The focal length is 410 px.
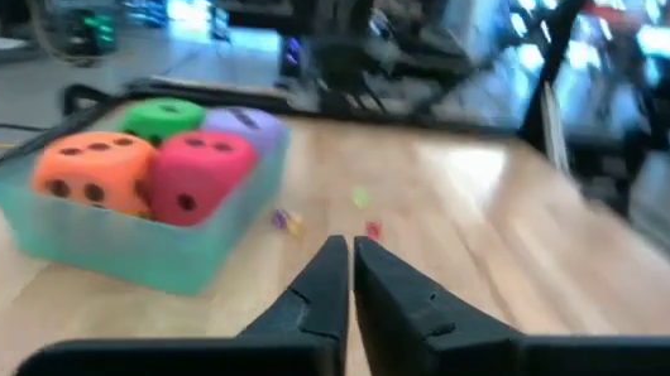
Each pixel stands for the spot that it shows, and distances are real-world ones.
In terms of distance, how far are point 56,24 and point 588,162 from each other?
204.19 inches

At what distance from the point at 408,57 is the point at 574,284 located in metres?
0.803

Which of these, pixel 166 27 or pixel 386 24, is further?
pixel 166 27

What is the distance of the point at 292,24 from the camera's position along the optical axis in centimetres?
109.0

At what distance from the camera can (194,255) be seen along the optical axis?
290mm

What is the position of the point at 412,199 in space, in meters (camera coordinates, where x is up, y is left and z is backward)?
(-0.014, -0.095, -0.511)

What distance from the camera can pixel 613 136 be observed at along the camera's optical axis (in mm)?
800

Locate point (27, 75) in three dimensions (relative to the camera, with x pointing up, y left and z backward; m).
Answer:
(1.008, 2.743, -3.437)

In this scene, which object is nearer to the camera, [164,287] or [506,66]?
[164,287]

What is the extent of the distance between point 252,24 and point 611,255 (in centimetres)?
97.9

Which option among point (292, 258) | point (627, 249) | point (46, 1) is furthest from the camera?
point (46, 1)

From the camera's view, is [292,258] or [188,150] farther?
[292,258]

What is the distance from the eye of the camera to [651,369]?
0.038m

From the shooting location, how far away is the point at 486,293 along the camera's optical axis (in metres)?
0.372

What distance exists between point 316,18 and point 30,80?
4.065m

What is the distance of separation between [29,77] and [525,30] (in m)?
4.081

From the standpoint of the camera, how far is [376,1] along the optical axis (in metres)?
0.373

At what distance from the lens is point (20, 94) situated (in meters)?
3.035

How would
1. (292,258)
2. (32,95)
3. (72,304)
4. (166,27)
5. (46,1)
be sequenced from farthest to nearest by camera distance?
(166,27) → (46,1) → (32,95) → (292,258) → (72,304)

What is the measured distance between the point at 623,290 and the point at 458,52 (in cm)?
82.1

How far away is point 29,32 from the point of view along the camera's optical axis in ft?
13.535

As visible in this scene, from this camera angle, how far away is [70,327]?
0.881 ft

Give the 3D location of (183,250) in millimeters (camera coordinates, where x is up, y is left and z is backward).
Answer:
(-45, 108, -288)
